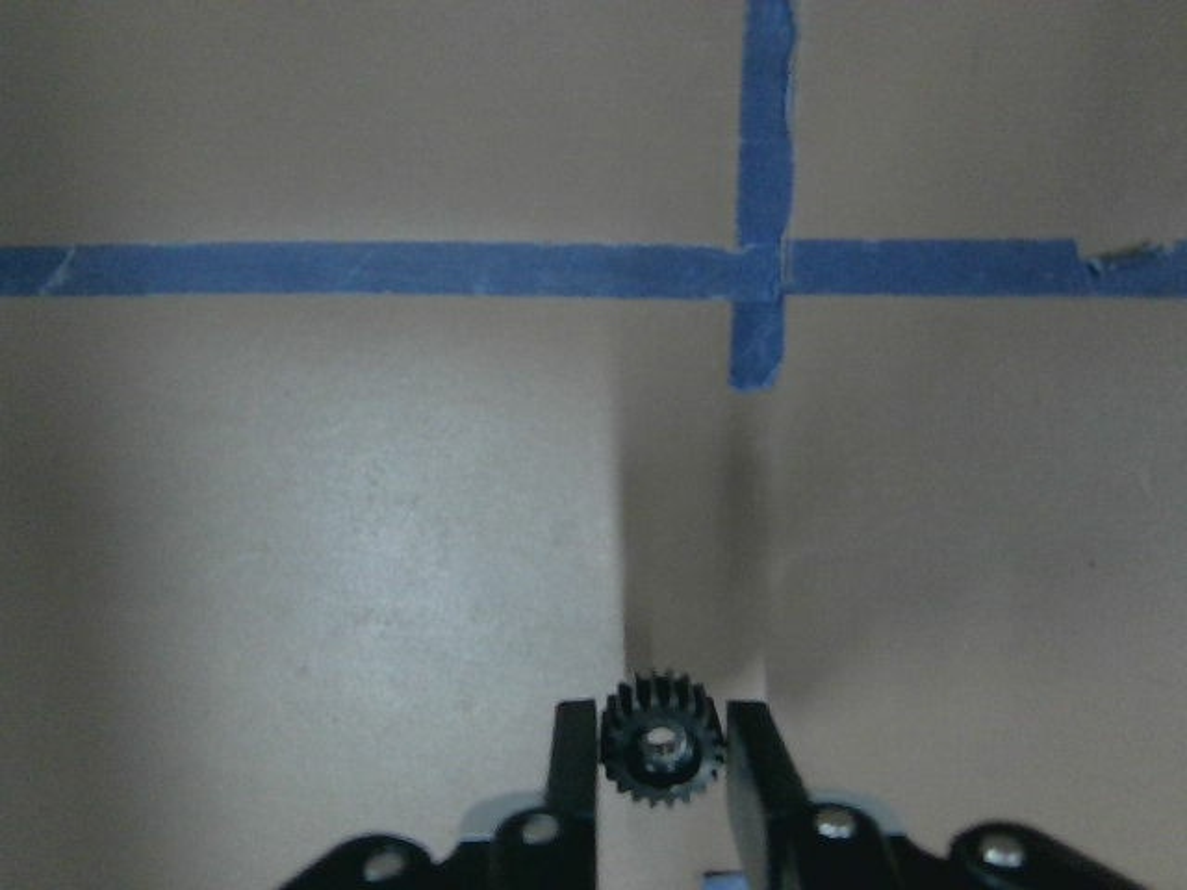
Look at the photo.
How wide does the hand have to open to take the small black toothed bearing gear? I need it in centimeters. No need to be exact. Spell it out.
two centimetres
